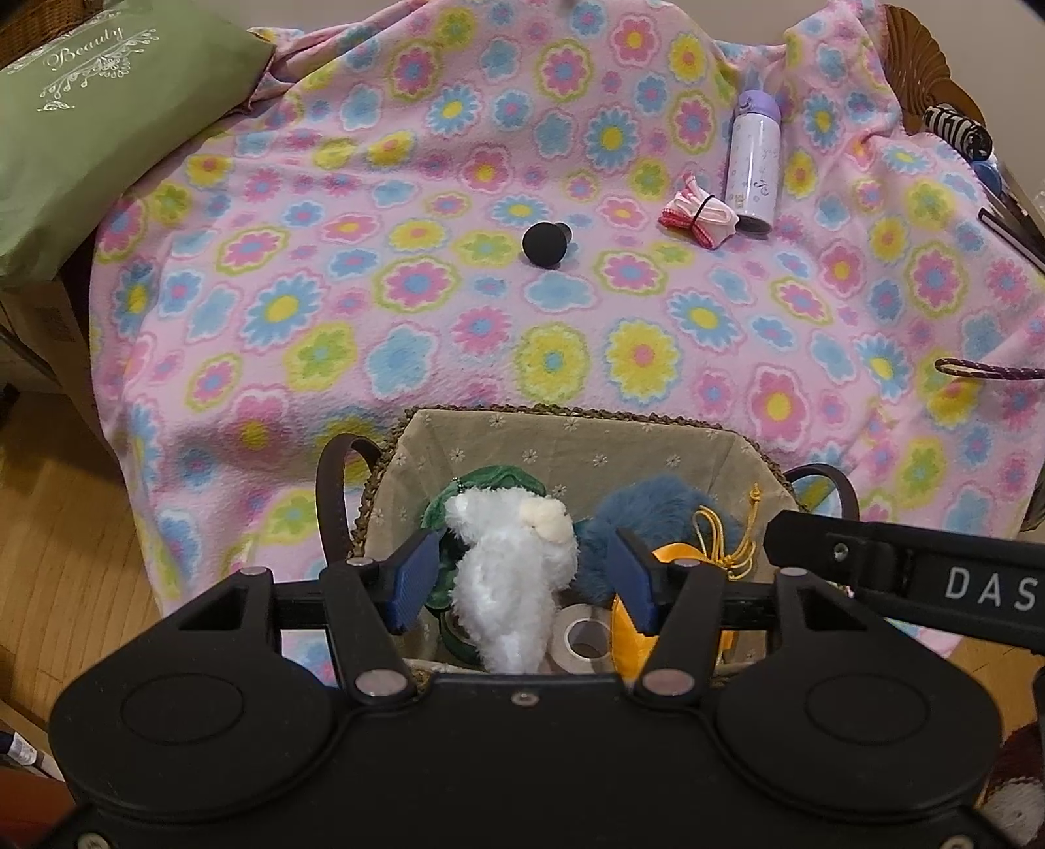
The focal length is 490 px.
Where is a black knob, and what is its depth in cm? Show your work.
Pixel: (543, 243)
Edge pixels: (521, 244), (568, 246)
Size in the image = √((568 − 521)² + (246 − 244)²) = 47 px
Physical size ≈ 4.0 cm
Depth = focal length × physical size ÷ size in the image = 490 × 4.0 ÷ 47 = 41.7 cm
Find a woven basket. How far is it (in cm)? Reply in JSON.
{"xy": [562, 415], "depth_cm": 30.7}
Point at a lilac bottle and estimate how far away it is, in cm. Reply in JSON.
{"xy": [755, 160], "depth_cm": 47.2}
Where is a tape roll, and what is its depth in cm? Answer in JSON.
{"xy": [585, 637], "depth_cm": 21.5}
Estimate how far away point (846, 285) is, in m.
0.43
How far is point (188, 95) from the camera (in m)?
0.33
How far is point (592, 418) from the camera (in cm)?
30.8
